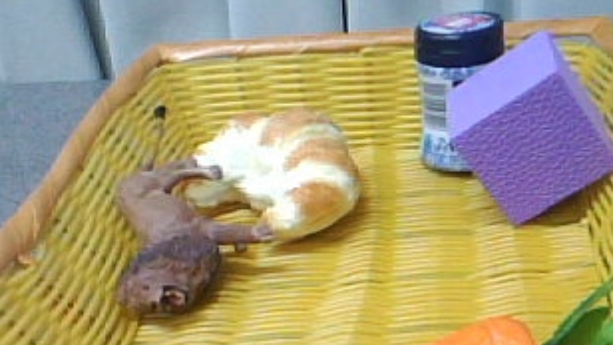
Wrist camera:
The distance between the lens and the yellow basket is 0.490 m.
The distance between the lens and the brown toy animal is 0.439 m.
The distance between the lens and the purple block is 0.460 m.
